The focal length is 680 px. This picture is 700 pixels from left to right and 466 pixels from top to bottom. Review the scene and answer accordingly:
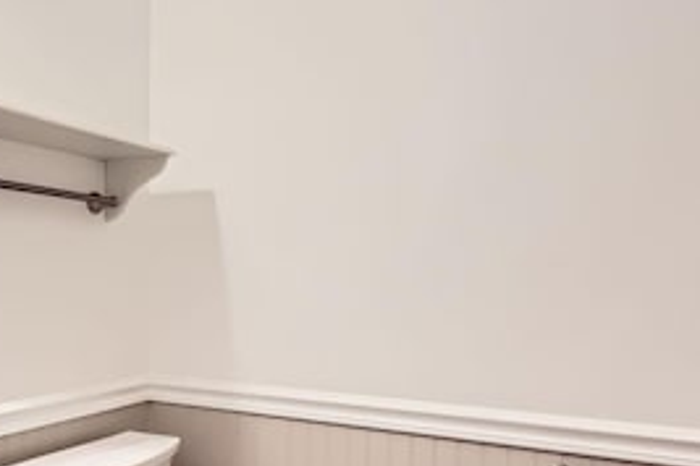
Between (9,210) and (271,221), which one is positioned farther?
(271,221)

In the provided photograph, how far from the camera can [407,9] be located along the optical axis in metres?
1.61

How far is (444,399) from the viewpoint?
153 cm

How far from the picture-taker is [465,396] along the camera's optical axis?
152cm

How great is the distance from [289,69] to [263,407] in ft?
2.74

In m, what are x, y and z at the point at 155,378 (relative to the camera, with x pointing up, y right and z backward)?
(-0.40, -0.54, -1.78)

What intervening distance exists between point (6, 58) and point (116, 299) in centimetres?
65

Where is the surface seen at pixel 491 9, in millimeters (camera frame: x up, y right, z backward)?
(461, 271, -1554)

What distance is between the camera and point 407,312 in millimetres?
1566

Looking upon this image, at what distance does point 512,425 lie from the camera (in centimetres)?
147

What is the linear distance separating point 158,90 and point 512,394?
1.18 metres

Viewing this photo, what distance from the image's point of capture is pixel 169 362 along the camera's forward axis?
5.82 feet

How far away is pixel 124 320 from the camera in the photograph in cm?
172

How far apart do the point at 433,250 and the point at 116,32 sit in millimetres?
983

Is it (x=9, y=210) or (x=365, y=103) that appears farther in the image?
(x=365, y=103)

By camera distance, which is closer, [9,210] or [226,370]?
[9,210]

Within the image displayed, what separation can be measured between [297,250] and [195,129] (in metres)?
0.44

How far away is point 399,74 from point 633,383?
0.79 m

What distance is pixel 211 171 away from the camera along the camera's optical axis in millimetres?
1762

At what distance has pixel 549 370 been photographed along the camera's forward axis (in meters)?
1.46

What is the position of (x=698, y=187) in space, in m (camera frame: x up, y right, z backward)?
(0.07, 0.60, -1.40)
